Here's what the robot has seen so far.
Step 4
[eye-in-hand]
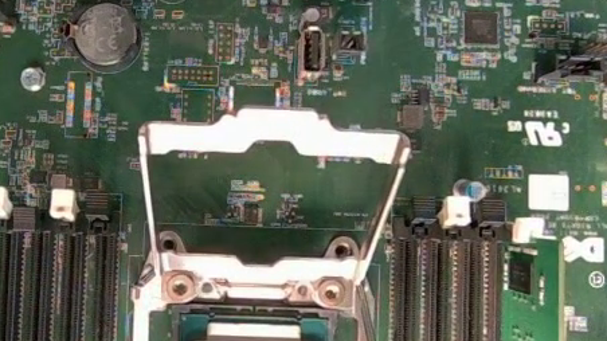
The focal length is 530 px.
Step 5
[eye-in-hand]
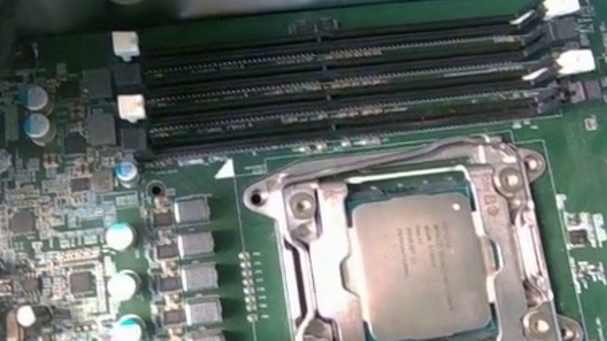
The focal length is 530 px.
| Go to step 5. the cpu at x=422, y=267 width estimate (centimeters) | 4.4 |
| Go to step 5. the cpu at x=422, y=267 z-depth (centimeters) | 16.3 |
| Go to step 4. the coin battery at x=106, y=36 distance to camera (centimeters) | 16.8 |
